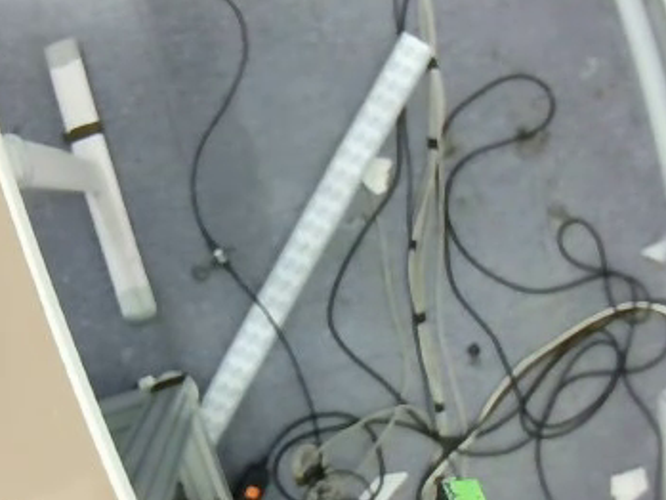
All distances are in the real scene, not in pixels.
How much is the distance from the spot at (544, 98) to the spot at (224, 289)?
Roughly 0.690 m.

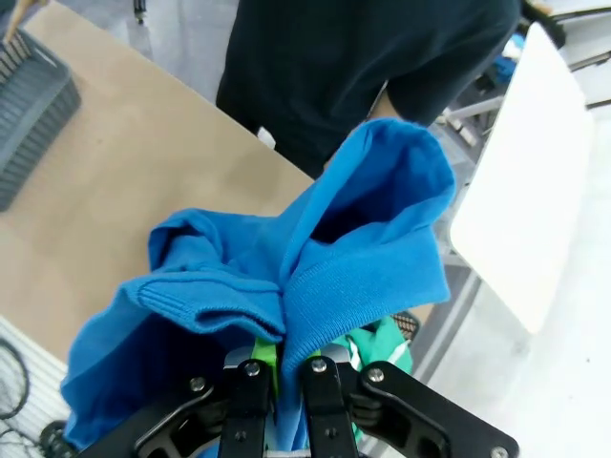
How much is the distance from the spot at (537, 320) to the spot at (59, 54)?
Roughly 1.562 m.

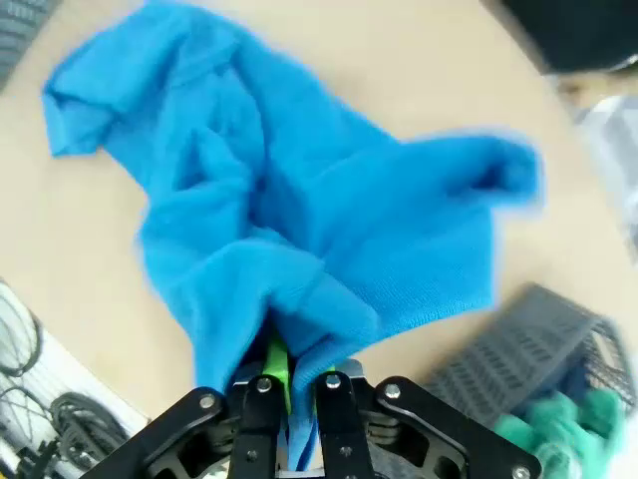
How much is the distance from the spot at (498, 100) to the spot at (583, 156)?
Roughly 0.129 m.

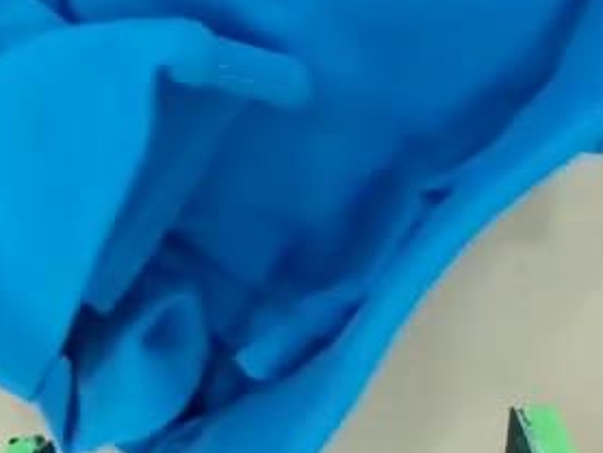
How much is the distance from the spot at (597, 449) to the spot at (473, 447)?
Roughly 0.047 m.

